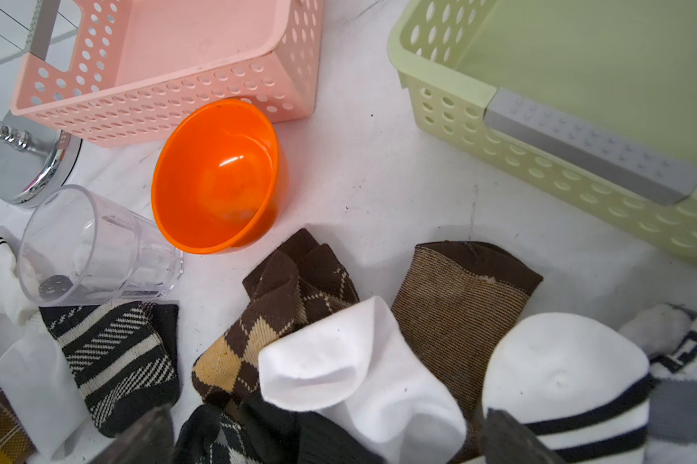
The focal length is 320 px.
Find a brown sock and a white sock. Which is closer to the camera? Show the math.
Brown sock: pixel (313, 277), depth ≈ 22.9 cm
White sock: pixel (345, 368), depth ≈ 17.7 cm
Compare the depths: 17.7 < 22.9
Closer: white sock
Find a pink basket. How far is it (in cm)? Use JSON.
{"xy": [193, 34], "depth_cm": 35.6}
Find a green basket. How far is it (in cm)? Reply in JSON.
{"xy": [652, 53], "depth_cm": 19.7}
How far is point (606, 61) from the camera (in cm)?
20.5
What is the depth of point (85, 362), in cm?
27.5
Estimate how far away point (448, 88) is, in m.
0.157
